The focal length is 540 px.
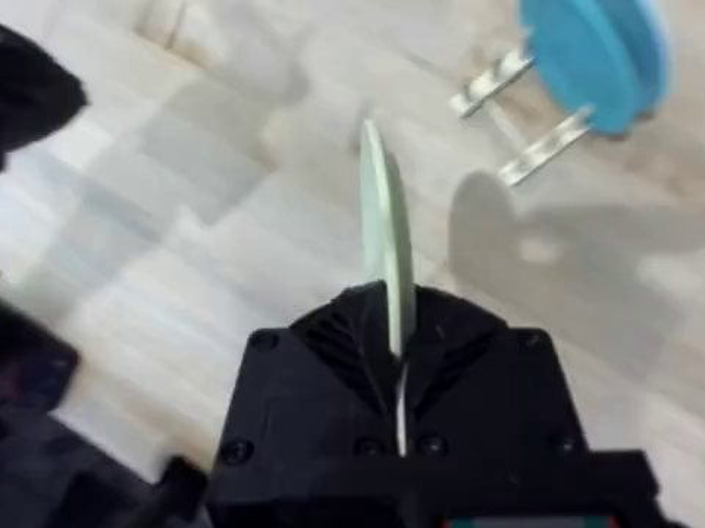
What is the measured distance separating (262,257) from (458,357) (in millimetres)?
356

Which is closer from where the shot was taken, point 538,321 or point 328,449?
point 328,449

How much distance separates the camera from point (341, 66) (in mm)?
450

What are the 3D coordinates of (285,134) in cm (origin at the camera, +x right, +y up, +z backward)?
(-5.7, 11.2, -46.8)

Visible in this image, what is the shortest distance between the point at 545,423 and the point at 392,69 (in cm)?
37.5

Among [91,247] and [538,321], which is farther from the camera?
[91,247]

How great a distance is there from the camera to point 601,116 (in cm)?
36.1

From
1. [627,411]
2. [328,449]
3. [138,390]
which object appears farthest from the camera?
[138,390]

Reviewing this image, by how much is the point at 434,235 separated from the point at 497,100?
0.119m

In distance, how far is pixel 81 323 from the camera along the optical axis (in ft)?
1.756

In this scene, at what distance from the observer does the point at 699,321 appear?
39.5cm

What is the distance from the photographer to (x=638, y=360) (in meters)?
0.409

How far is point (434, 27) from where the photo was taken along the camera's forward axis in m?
0.426

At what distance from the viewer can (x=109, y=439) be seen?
536 mm

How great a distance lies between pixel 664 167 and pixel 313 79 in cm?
29.0

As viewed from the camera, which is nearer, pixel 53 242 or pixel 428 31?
pixel 428 31

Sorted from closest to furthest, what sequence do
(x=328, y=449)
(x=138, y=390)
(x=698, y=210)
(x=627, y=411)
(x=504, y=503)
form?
1. (x=504, y=503)
2. (x=328, y=449)
3. (x=698, y=210)
4. (x=627, y=411)
5. (x=138, y=390)

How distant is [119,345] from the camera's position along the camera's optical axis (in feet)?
1.726

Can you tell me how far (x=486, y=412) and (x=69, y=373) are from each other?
0.515 m

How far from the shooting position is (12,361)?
21.26 inches

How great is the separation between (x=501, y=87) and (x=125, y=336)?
40.4cm

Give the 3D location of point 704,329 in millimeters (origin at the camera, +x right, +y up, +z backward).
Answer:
(271, -51, -395)

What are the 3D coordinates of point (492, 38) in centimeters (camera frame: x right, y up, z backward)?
(11.1, 17.9, -41.5)
